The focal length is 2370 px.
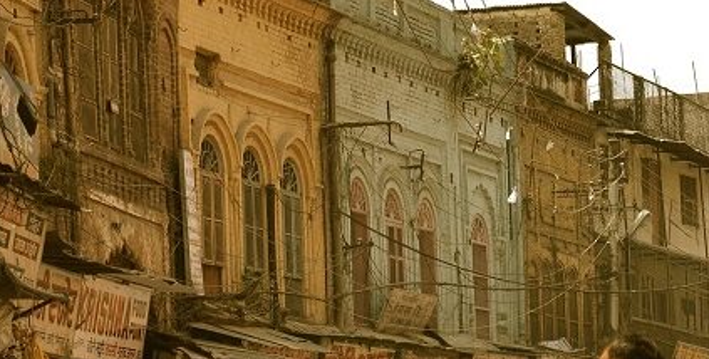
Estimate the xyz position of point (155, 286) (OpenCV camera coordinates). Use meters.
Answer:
(-2.08, 1.11, 24.78)

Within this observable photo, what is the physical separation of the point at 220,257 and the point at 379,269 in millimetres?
6302

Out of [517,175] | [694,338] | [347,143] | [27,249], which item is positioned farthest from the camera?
[694,338]

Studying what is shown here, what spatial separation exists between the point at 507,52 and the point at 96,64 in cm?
1787

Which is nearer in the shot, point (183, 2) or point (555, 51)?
point (183, 2)

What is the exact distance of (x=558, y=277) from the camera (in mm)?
44294

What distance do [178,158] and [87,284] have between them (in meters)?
4.79

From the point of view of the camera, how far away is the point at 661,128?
50.8 meters

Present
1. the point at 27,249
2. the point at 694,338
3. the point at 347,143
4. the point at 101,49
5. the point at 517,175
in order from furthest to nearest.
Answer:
the point at 694,338
the point at 517,175
the point at 347,143
the point at 101,49
the point at 27,249

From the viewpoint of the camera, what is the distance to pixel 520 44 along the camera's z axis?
4315cm

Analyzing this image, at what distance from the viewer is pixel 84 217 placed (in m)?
24.3

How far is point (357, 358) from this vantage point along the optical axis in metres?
32.5

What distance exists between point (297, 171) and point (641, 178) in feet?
58.1

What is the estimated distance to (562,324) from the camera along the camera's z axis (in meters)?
44.7

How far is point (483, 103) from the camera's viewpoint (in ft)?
134

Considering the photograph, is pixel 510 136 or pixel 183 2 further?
pixel 510 136

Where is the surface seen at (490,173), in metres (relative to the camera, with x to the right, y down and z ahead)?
(2.36, -0.10, 41.15)

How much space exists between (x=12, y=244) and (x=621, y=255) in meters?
27.9

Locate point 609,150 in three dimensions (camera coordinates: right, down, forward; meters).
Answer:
(5.07, -0.58, 47.20)

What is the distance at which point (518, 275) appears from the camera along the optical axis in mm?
42021

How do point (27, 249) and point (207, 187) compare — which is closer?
point (27, 249)

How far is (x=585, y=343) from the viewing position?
1818 inches

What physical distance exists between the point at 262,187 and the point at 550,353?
38.4ft
